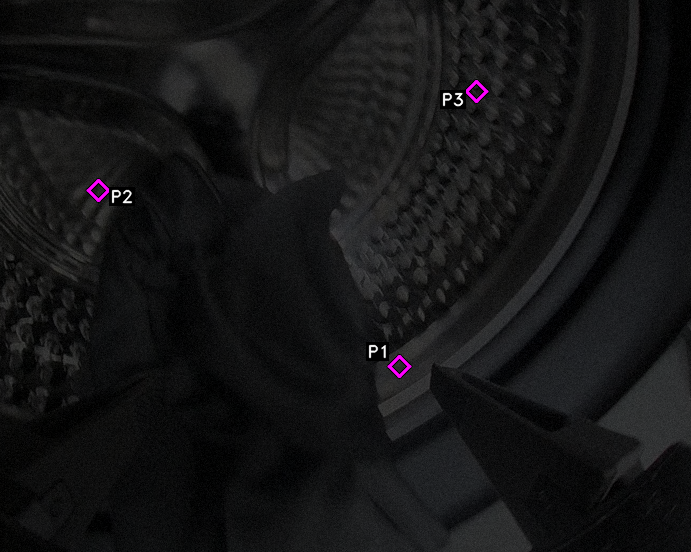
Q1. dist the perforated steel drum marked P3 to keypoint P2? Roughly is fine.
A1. 36 centimetres

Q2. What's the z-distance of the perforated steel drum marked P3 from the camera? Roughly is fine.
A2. 22 centimetres

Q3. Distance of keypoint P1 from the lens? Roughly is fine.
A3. 17 centimetres

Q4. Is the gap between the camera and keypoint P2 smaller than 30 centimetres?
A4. Yes

